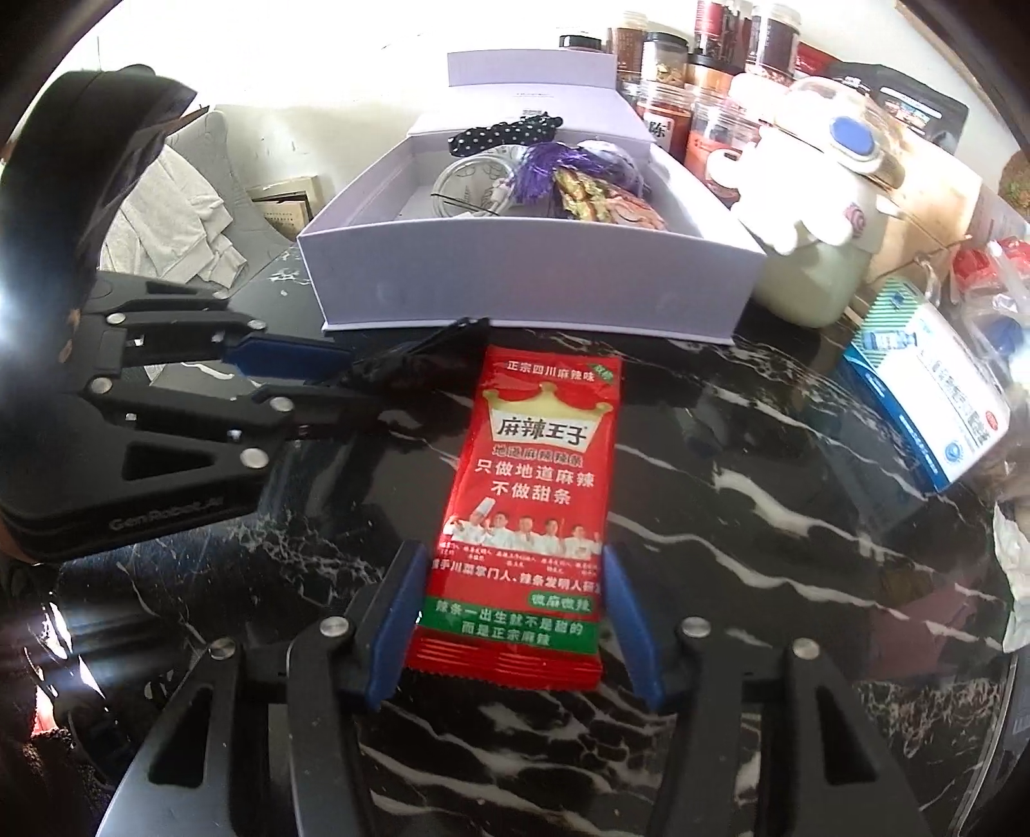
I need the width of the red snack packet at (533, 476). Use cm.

Approx. 5.4 centimetres

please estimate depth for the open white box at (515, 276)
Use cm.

Approx. 17.0 centimetres

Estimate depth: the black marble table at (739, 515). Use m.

Approx. 0.138 metres

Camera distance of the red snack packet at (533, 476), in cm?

Approx. 13.6 centimetres

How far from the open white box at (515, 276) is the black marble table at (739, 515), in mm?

Approx. 142 millimetres

